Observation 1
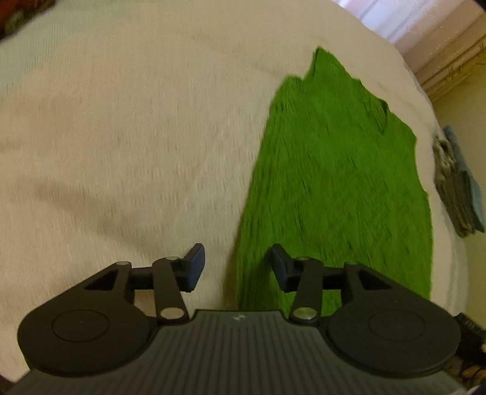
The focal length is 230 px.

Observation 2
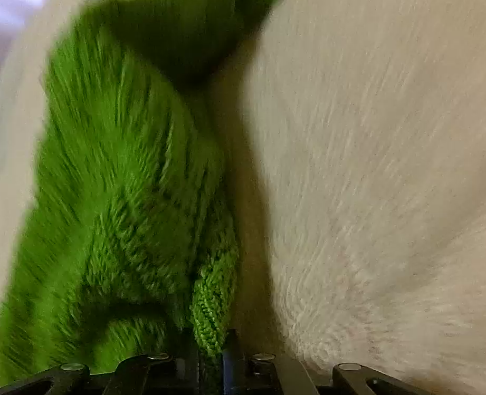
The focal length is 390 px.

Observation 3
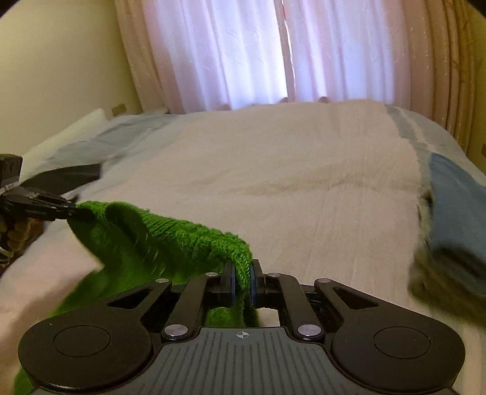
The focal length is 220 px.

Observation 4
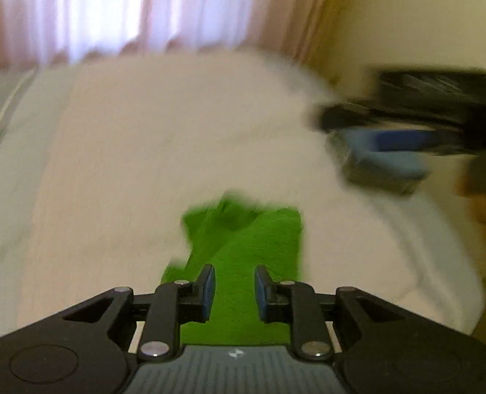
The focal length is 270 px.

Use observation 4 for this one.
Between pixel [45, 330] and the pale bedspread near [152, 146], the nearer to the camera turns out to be pixel [45, 330].
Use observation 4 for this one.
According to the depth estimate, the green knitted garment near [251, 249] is 19 in from the camera.
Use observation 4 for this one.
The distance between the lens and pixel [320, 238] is 23 in.
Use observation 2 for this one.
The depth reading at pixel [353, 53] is 8 in.
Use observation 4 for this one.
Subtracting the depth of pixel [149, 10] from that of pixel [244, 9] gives 9 in.
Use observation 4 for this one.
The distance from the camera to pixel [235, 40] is 61 in.
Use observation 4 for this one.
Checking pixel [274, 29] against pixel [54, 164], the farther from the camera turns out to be pixel [274, 29].
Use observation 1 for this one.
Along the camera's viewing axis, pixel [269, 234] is 8 in out.
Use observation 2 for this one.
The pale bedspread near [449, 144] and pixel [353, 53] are 3 in apart.
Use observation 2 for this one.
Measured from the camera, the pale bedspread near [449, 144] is 6 in away.
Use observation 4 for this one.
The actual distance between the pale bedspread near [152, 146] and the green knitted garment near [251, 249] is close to 15 in.
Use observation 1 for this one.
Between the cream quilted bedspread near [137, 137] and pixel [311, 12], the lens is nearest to the cream quilted bedspread near [137, 137].
